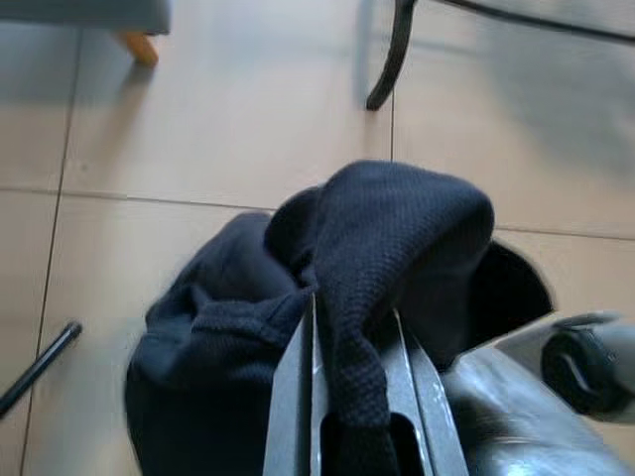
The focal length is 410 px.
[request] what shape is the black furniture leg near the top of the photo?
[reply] curved and slender
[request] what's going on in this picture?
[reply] a gripper is holding a crumpled dark navy piece of fabric above a tiled floor, with some furniture legs nearby.
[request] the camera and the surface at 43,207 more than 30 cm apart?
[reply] yes
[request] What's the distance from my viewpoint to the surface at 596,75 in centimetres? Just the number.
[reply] 93.1
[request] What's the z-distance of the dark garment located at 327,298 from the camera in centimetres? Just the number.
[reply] 7.6
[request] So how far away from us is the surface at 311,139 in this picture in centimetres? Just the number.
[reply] 76.9
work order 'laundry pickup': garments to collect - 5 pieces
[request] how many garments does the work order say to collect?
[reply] it says to collect 5 pieces.
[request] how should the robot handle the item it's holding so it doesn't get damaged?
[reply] keep a firm but gentle grip and lift it slowly so it doesn't snag or stretch.
